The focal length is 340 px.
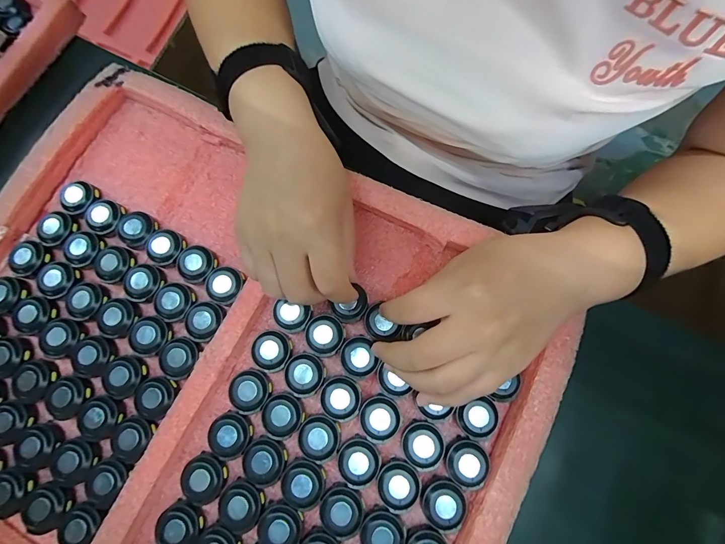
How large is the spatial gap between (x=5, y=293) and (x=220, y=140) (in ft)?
0.682

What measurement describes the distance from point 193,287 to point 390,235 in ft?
0.543

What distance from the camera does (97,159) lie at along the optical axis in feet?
1.019

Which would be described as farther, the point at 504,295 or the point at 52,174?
the point at 52,174

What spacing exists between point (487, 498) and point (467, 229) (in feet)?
0.610

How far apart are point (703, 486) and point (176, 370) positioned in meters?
0.450

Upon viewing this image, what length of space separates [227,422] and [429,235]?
0.202 m

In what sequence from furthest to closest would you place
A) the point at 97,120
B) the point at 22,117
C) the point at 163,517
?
the point at 22,117 → the point at 97,120 → the point at 163,517

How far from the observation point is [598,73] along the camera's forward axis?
189mm

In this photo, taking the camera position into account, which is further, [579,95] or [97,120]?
[97,120]

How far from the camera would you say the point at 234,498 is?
0.232 meters

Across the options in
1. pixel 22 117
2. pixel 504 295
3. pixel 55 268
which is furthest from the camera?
pixel 22 117

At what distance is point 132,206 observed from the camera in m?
0.297

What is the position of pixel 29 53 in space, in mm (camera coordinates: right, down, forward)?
(-323, -212, 332)

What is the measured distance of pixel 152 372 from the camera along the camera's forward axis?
10.44 inches

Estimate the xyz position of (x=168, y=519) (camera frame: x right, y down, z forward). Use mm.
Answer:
(-131, 166, 231)

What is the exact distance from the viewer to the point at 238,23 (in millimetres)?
275

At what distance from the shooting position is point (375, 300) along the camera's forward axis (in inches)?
10.60

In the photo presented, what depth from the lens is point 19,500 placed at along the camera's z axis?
0.781 feet

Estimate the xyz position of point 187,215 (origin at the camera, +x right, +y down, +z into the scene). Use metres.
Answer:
(-0.150, -0.048, 0.294)

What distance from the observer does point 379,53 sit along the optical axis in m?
0.217

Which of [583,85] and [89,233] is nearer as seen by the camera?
[583,85]

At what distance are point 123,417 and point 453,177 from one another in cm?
33.9
